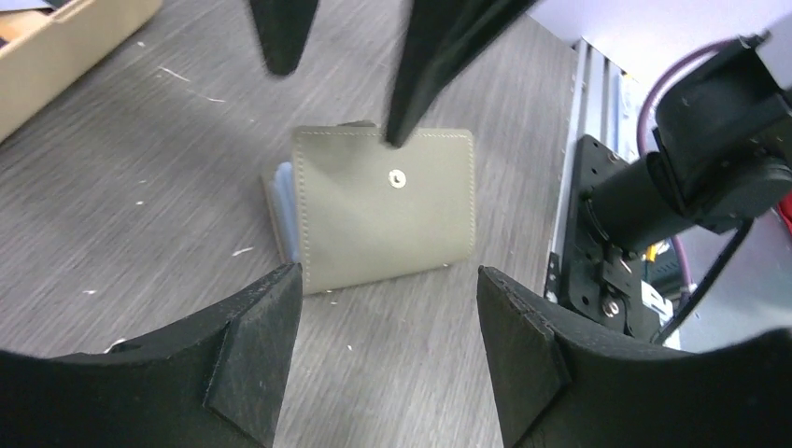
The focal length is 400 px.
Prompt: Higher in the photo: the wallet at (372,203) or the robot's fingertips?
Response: The wallet at (372,203).

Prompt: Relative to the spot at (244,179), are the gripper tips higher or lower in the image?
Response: Lower.

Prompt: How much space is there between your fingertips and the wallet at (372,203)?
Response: 2.2 in.

